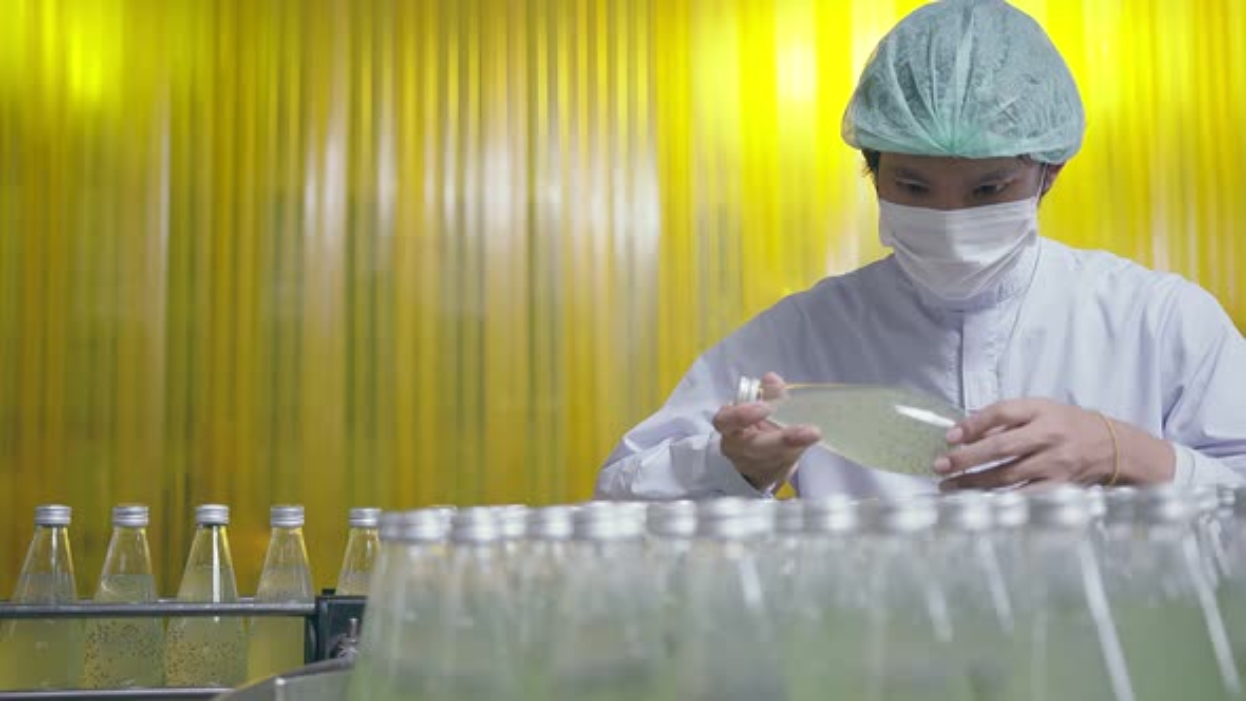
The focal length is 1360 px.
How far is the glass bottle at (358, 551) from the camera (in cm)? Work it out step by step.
Edge pixels: (367, 507), (352, 596)
Actual span ≈ 10.6 cm
Apparent span = √((367 - 352)² + (596 - 507)²) = 90 px
Depth = focal length · actual span / apparent span = 1360 · 10.6 / 90 = 160.2 cm
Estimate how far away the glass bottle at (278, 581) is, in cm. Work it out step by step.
Edge pixels: (301, 505), (272, 674)
Actual span ≈ 18.3 cm
Apparent span = √((301 - 272)² + (674 - 505)²) = 171 px
Depth = focal length · actual span / apparent span = 1360 · 18.3 / 171 = 145.5 cm
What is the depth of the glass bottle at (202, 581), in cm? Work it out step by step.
Edge pixels: (211, 503), (203, 687)
Actual span ≈ 19.6 cm
Apparent span = √((211 - 203)² + (687 - 503)²) = 184 px
Depth = focal length · actual span / apparent span = 1360 · 19.6 / 184 = 144.9 cm
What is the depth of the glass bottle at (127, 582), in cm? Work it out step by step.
Edge pixels: (122, 505), (122, 688)
Actual span ≈ 18.9 cm
Apparent span = 688 - 505 = 183 px
Depth = focal length · actual span / apparent span = 1360 · 18.9 / 183 = 140.5 cm
